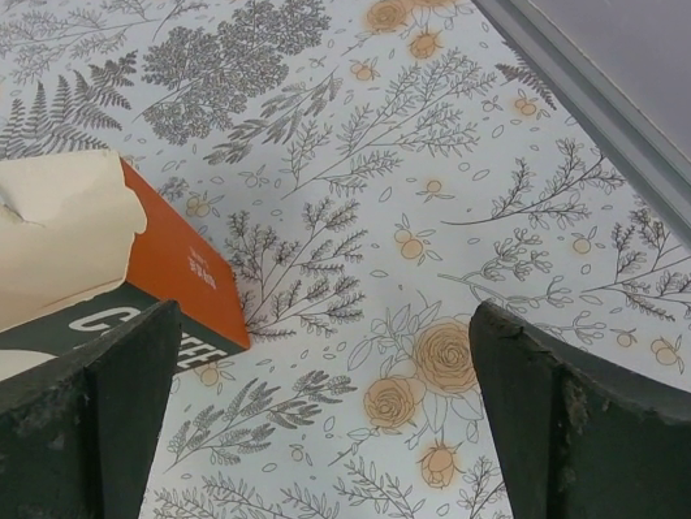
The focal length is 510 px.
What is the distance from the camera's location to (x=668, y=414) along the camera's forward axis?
71 mm

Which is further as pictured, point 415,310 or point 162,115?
point 162,115

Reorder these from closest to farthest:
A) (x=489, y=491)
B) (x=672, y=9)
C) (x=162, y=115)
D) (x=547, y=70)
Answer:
(x=489, y=491), (x=672, y=9), (x=547, y=70), (x=162, y=115)

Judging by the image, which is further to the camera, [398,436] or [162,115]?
[162,115]

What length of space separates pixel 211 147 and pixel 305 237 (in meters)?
0.097

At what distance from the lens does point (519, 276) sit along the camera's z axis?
0.287m

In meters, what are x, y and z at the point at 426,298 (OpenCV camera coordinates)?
(0.045, 0.022, 0.290)

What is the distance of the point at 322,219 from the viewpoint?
31.5 centimetres

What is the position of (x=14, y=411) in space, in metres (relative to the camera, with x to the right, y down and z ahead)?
(-0.049, 0.023, 0.074)

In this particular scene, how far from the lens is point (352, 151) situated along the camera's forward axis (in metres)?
0.328

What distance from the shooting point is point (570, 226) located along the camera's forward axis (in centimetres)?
29.1

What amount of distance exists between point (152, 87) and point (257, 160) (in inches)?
4.29

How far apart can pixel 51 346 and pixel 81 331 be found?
1.8cm

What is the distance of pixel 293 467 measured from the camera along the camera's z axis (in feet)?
0.887

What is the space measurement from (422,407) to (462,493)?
4.5 centimetres

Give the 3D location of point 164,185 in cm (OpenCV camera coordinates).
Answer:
(-12.2, -5.0, 34.0)

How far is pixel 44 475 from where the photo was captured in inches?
3.07

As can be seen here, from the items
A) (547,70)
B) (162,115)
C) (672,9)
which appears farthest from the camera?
(162,115)

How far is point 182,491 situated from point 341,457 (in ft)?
0.293

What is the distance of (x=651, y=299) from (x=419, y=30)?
22.5 centimetres

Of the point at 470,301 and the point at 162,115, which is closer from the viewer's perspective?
the point at 470,301

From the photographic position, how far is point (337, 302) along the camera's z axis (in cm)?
29.7

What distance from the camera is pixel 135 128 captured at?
1.180 ft
